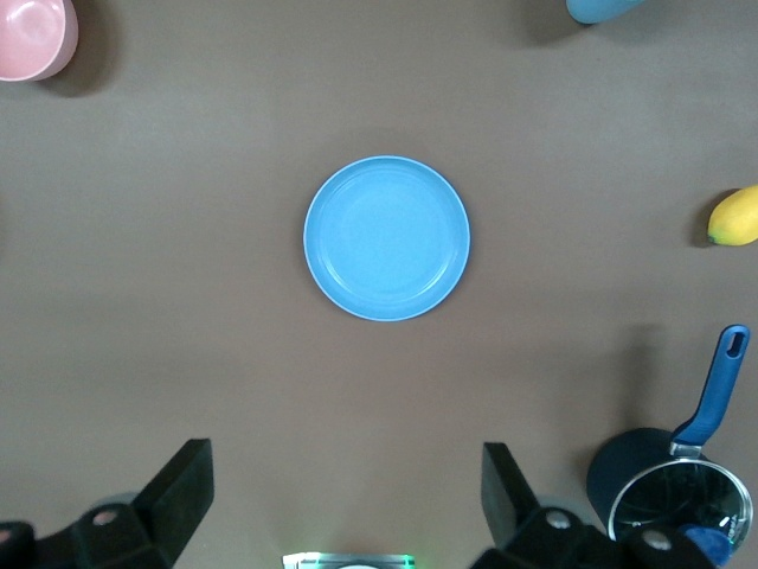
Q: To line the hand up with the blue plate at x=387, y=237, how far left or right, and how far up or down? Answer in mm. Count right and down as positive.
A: (+22, -72)
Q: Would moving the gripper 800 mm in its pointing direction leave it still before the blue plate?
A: no
